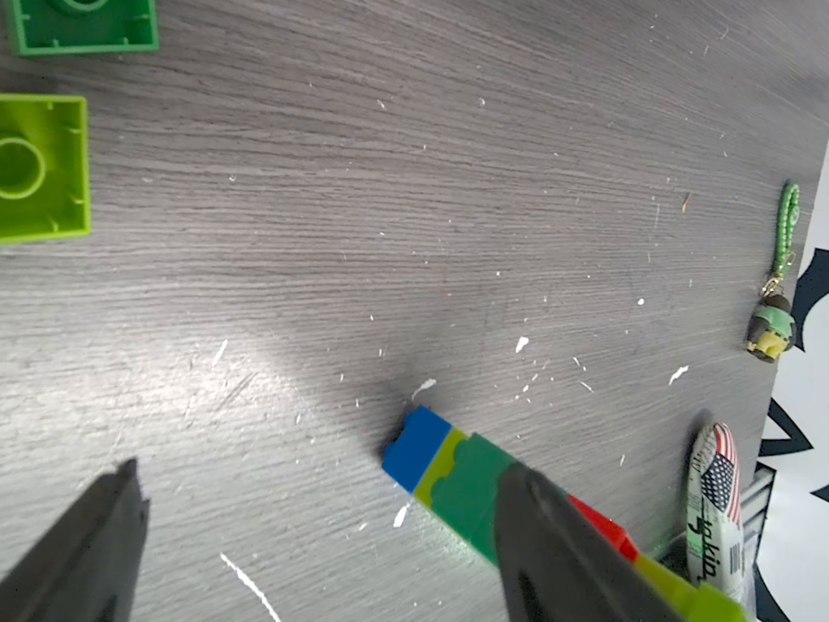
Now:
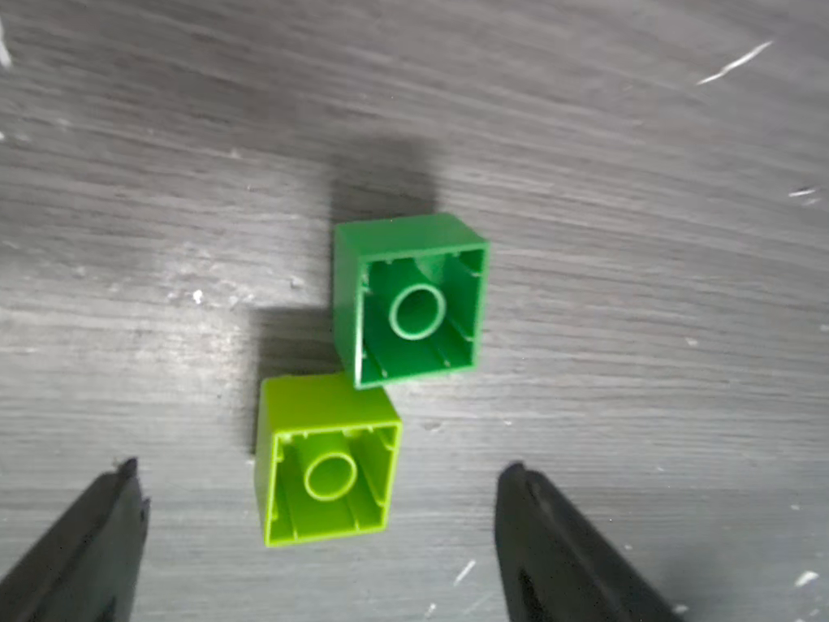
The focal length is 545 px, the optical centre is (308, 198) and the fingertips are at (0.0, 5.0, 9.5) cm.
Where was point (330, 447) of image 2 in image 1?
[5, 130]
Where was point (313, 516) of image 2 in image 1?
out of view
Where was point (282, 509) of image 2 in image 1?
out of view
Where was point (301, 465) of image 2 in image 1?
out of view
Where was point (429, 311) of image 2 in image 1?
out of view
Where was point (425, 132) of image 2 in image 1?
out of view
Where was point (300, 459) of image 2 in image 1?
out of view
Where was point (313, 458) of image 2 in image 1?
out of view
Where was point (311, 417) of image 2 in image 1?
out of view
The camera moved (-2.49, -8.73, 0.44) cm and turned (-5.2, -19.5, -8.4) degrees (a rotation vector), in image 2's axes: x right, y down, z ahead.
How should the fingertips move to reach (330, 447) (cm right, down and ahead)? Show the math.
Match in image 1: (5, 130)
Lens distortion: small
With the camera's turn undone = (5, 130) rotated by (5.2, 19.5, 8.4) degrees = (227, 62)
Shift in y = 62 - 447 = -385 px
Pixels from centre = 62 - 198 = -136 px
Depth = (focal length * move down - pixels from centre * move ahead) / shift = (545 * (-8.73) - (-136) * 0.44) / (-385) = (-4757.85 - (-59.84)) / (-385) = -4698.01 / (-385) = 12.2 cm
Right of the camera ≈ 0.5 cm
Down from the camera ≈ 5.2 cm
Offset = (right, down, depth) - fingertips = (0.5, 5.2, 12.2) - (0.0, 5.0, 9.5) = (0.5, 0.2, 2.7) cm
If I closed now, would that point be between the fingertips? no
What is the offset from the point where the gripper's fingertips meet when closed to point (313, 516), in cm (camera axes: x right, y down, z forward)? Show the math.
Match in image 1: out of view, so can't triangulate
Estimated depth ≈ 13.6 cm
Right of the camera ≈ 0.1 cm
Down from the camera ≈ 7.5 cm
Offset = (right, down, depth) - fingertips = (0.1, 7.5, 13.6) - (0.0, 5.0, 9.5) = (0.1, 2.5, 4.1) cm
If I closed now, would that point be between the fingertips? no
